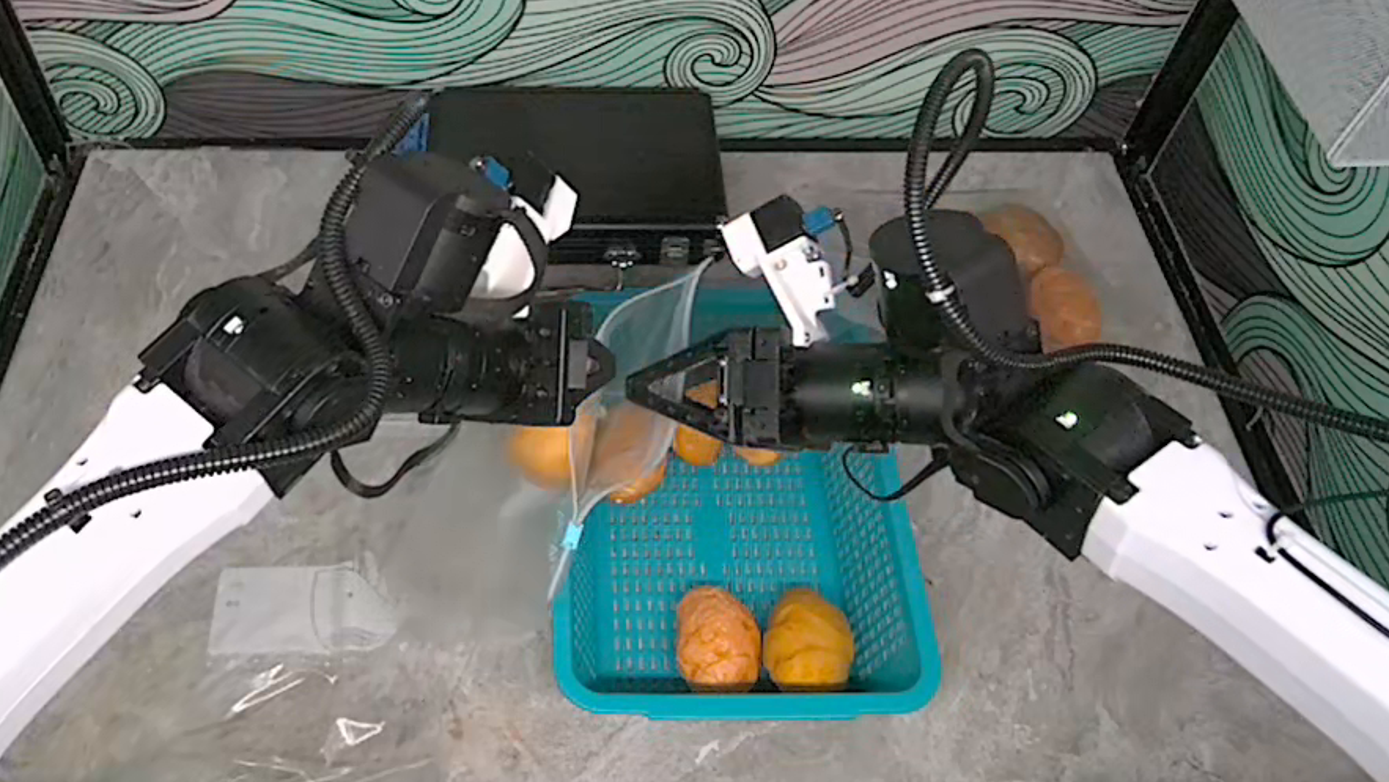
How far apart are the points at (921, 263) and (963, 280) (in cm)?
2.2
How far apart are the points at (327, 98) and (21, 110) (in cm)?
31.9
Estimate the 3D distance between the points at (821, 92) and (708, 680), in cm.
65.0
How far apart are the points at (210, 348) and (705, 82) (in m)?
0.844
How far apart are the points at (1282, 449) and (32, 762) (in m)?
1.088
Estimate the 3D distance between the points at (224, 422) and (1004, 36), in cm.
97.2
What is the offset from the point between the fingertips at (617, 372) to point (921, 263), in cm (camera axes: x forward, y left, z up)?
-13.8, -13.7, 6.8
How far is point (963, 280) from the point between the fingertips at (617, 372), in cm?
21.8
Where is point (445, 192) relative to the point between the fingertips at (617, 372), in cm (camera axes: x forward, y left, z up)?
-18.3, 8.6, 10.0
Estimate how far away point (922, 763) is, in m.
0.833
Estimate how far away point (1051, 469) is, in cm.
52.4
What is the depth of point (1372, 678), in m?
0.441
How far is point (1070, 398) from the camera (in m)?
0.546
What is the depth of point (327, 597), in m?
0.910
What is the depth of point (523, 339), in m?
0.597
